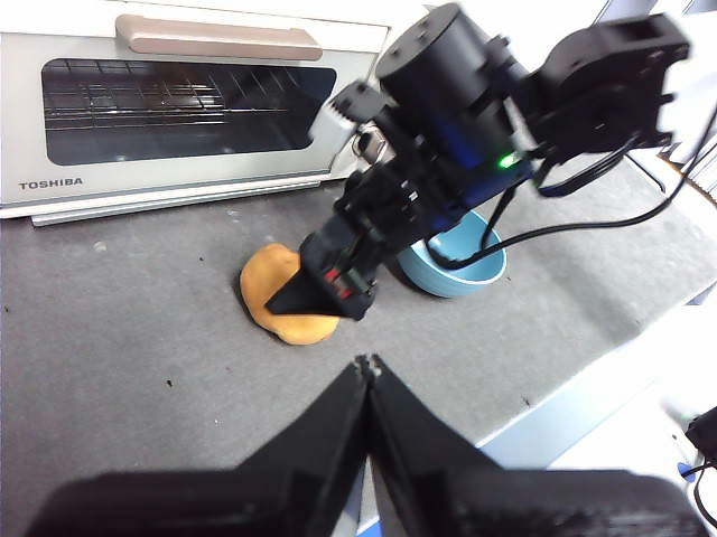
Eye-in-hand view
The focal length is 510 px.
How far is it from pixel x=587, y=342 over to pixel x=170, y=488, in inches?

23.3 in

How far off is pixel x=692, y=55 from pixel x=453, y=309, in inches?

12.5 in

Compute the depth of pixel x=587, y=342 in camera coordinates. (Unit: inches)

22.7 in

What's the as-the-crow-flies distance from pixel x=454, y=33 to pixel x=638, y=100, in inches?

4.1 in

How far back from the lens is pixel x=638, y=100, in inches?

10.7 in

